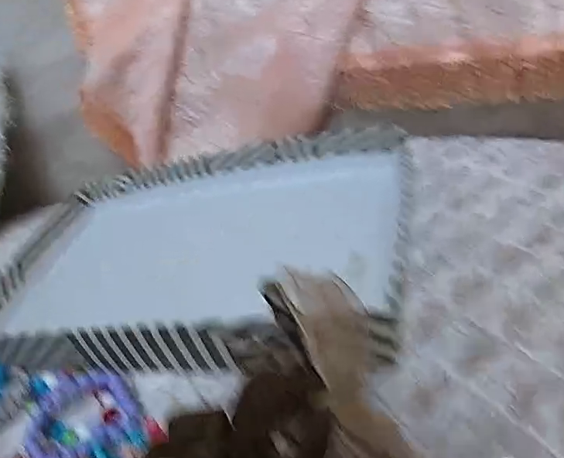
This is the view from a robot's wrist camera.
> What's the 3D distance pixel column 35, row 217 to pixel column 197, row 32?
33.9 centimetres
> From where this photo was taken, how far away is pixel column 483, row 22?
37.1 centimetres
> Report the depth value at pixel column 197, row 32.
49.0 centimetres
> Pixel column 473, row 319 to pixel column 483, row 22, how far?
28.7 centimetres
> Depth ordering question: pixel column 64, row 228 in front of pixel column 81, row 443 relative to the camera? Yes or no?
No
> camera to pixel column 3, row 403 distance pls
26.7 centimetres
